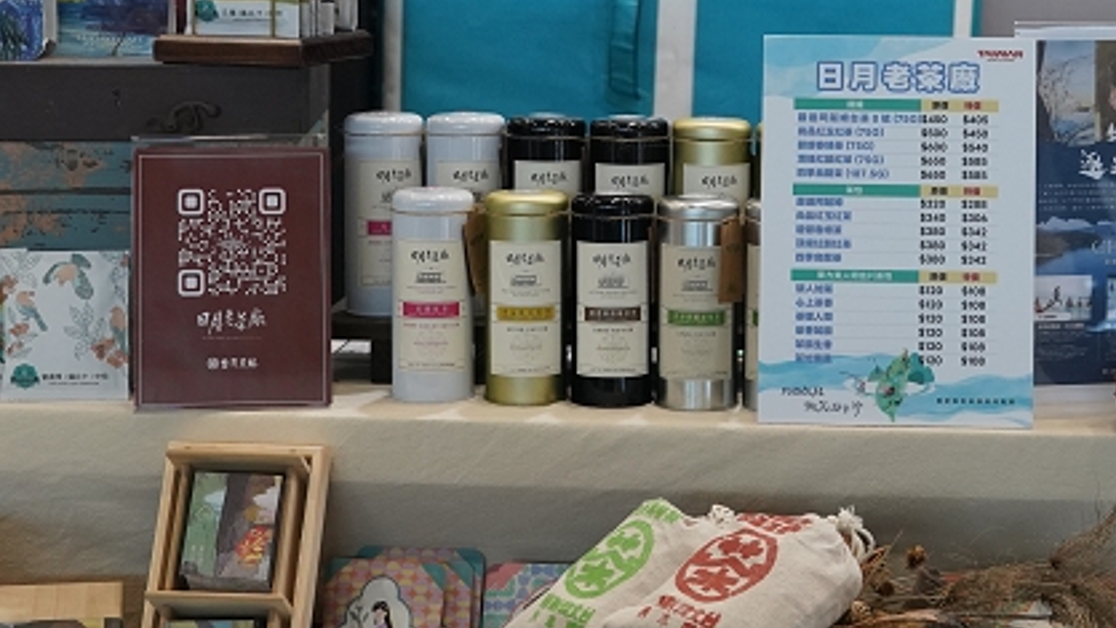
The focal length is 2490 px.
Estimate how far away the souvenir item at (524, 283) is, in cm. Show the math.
Endpoints: (524, 190), (524, 404)
Physical span ≈ 17.3 cm
Apparent span = 404 - 190 = 214 px
Depth = focal length · physical span / apparent span = 2490 · 17.3 / 214 = 201.3 cm
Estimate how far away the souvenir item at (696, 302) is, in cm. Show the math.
Endpoints: (700, 197), (700, 409)
Physical span ≈ 17.1 cm
Apparent span = 409 - 197 = 212 px
Depth = focal length · physical span / apparent span = 2490 · 17.1 / 212 = 200.8 cm
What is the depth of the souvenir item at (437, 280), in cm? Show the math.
Endpoints: (431, 186), (431, 401)
Physical span ≈ 17.3 cm
Apparent span = 401 - 186 = 215 px
Depth = focal length · physical span / apparent span = 2490 · 17.3 / 215 = 200.4 cm
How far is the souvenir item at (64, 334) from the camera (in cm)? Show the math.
Endpoints: (64, 251), (64, 399)
Physical span ≈ 11.9 cm
Apparent span = 399 - 251 = 148 px
Depth = focal length · physical span / apparent span = 2490 · 11.9 / 148 = 200.2 cm
